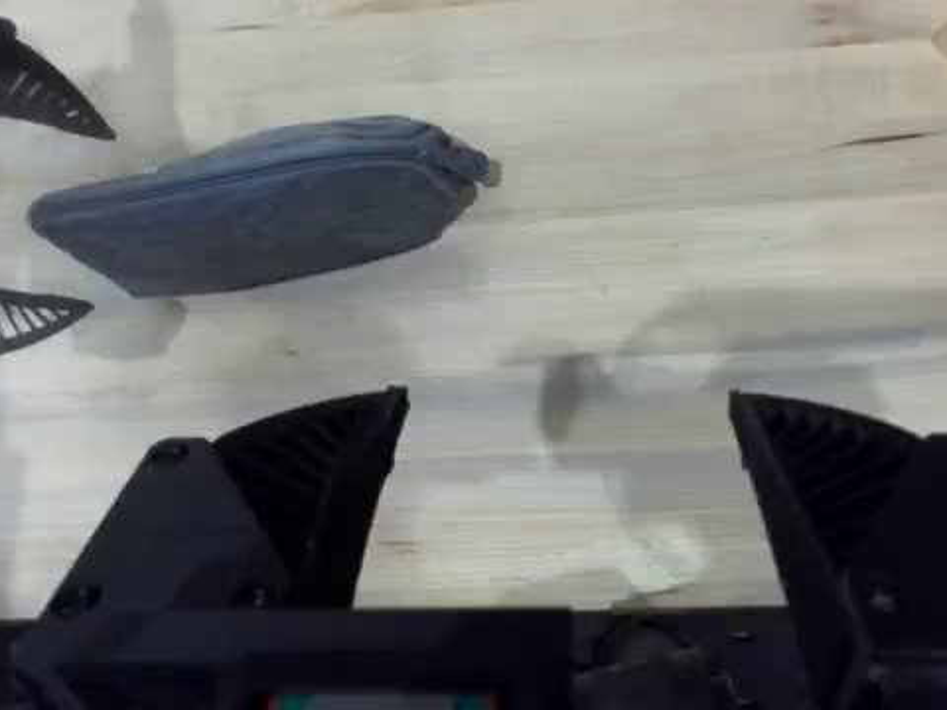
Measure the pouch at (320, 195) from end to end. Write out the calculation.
Actual size ≈ 24.3 cm
Endpoints: (64, 249), (489, 161)
Size in pixels = √((489 - 64)² + (249 - 161)²) = 434 px
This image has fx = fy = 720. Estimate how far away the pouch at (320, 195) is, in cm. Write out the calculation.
Distance from the camera = focal length × actual size / size in pixels = 720 × 24.3 / 434 = 40.3 cm
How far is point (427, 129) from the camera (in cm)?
38.9
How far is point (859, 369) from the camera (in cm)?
43.6
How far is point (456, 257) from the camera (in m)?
0.457
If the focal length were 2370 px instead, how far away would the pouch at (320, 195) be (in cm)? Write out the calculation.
Distance from the camera = focal length × actual size / size in pixels = 2370 × 24.3 / 434 = 132.7 cm
